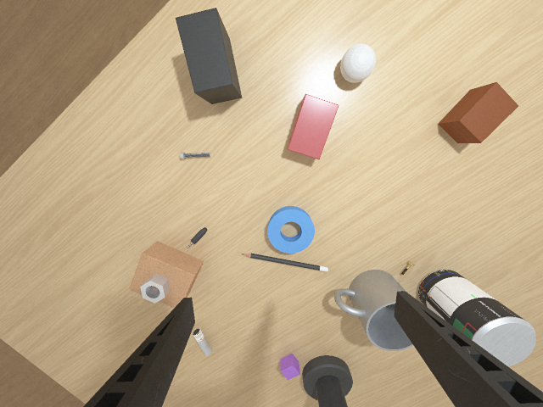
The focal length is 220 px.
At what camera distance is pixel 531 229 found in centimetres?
33.7

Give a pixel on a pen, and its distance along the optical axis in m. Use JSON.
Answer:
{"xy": [287, 262], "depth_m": 0.351}

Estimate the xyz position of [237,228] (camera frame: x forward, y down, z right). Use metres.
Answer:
(0.346, 0.039, -0.053)

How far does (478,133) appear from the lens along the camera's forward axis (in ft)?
0.881

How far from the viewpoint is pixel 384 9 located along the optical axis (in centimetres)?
27.0

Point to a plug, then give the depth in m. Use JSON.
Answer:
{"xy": [198, 236], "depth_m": 0.340}

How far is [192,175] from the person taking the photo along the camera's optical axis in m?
0.326

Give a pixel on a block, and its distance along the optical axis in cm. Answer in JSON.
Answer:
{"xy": [312, 126], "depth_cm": 27.9}

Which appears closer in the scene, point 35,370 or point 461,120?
point 461,120

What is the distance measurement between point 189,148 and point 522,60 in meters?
0.451

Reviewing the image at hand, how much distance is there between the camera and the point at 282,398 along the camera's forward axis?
43.6cm

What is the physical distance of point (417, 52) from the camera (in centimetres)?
28.0

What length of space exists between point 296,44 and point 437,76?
188 mm

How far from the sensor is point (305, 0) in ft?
0.882

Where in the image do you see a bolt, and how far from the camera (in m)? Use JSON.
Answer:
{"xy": [191, 155], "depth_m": 0.312}

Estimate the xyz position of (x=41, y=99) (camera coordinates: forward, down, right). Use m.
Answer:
(0.892, -0.422, -0.932)

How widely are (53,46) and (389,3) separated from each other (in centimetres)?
119.3

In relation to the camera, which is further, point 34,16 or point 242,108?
point 34,16

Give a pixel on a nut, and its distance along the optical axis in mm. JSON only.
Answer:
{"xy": [153, 292], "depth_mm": 321}

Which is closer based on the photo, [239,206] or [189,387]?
[239,206]

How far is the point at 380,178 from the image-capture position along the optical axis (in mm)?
322

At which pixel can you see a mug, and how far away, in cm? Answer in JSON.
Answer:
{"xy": [371, 299], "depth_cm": 30.8}

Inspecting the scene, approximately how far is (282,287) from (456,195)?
30.2cm
